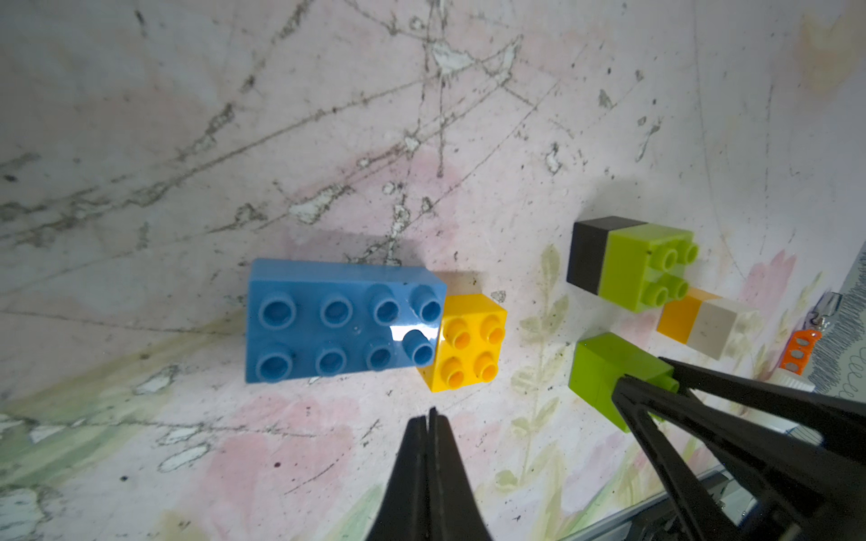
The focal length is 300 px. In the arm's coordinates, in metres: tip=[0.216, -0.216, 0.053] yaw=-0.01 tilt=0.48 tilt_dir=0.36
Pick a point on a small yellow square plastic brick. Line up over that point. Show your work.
Small yellow square plastic brick: at (464, 365)
Where the gripper would land: (384, 362)
Error right in the image ≈ 0.027 m
Error up in the image ≈ 0.003 m
Image right, in the arm's axes = (cos(yaw), sin(yaw)) = (cos(-0.01), sin(-0.01)) = (1.000, -0.010)
Image up, in the arm's axes = (-sin(yaw), cos(yaw)) = (0.010, 1.000)
Move = error right · image right + error up · image up = 0.027 · (1.000, -0.010) + 0.003 · (0.010, 1.000) = (0.027, 0.003) m
New position = tip + move = (0.216, -0.216) + (0.027, 0.003) = (0.243, -0.213) m
Length of the move = √(0.027² + 0.003²) = 0.027 m
Lined up before moving (within 0.02 m)? 0.027 ≥ 0.02, so no
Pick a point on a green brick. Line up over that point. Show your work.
Green brick: at (609, 357)
Where the gripper would land: (384, 362)
Error right in the image ≈ 0.124 m
Error up in the image ≈ -0.023 m
Image right, in the arm's axes = (cos(yaw), sin(yaw)) = (cos(-0.01), sin(-0.01)) = (1.000, -0.010)
Image up, in the arm's axes = (-sin(yaw), cos(yaw)) = (0.010, 1.000)
Move = error right · image right + error up · image up = 0.124 · (1.000, -0.010) + (-0.023) · (0.010, 1.000) = (0.124, -0.024) m
New position = tip + move = (0.216, -0.216) + (0.124, -0.024) = (0.340, -0.240) m
Length of the move = √(0.124² + (-0.024)²) = 0.126 m
Lined up before moving (within 0.02 m)? 0.126 ≥ 0.02, so no
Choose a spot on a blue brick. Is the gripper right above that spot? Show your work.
Blue brick: at (335, 318)
Where the gripper would land: (384, 362)
Error right in the image ≈ -0.021 m
Error up in the image ≈ 0.035 m
Image right, in the arm's axes = (cos(yaw), sin(yaw)) = (cos(-0.01), sin(-0.01)) = (1.000, -0.010)
Image up, in the arm's axes = (-sin(yaw), cos(yaw)) = (0.010, 1.000)
Move = error right · image right + error up · image up = -0.021 · (1.000, -0.010) + 0.035 · (0.010, 1.000) = (-0.021, 0.035) m
New position = tip + move = (0.216, -0.216) + (-0.021, 0.035) = (0.195, -0.181) m
Length of the move = √((-0.021)² + 0.035²) = 0.041 m
Lined up (within 0.02 m)? 0.041 ≥ 0.02, so no
